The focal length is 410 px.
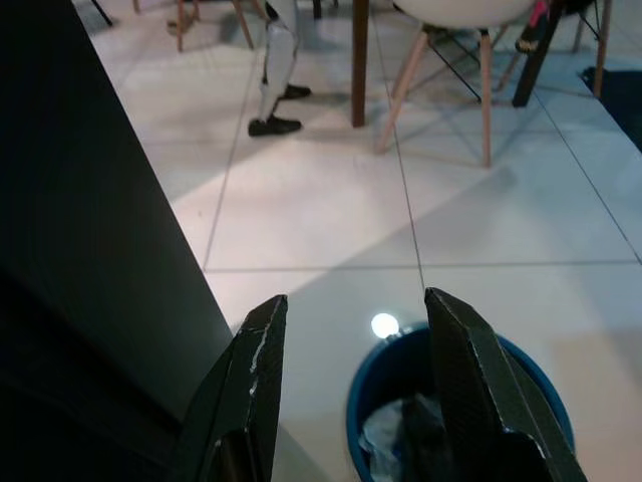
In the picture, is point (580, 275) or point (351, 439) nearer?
point (351, 439)

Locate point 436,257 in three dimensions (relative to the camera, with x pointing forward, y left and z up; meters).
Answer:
(1.024, -0.281, -0.045)

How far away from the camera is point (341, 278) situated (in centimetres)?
99.7

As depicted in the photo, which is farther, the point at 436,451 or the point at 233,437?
the point at 436,451

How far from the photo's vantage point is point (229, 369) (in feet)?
0.267

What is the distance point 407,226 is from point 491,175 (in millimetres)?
331

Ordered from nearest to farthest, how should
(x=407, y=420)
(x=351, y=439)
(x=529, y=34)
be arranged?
1. (x=351, y=439)
2. (x=407, y=420)
3. (x=529, y=34)

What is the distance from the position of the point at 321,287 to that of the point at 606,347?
63.2cm

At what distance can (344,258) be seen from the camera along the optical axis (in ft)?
3.388

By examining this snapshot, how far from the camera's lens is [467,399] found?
0.081m

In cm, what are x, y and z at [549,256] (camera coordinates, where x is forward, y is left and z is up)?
(101.1, -55.9, -4.3)

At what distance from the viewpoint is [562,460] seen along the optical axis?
6.2 cm

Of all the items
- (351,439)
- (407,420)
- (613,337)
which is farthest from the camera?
(613,337)

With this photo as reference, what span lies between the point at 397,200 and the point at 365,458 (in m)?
0.713

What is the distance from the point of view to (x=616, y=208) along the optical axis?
1104 millimetres

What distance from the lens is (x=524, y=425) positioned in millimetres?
67

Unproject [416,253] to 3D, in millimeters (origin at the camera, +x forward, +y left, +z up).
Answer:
(1033, -232, -36)

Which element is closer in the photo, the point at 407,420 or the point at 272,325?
the point at 272,325

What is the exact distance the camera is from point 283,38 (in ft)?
3.875

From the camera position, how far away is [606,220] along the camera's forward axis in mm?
1079

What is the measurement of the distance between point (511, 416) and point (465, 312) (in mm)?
28

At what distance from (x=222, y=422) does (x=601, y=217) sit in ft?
4.179
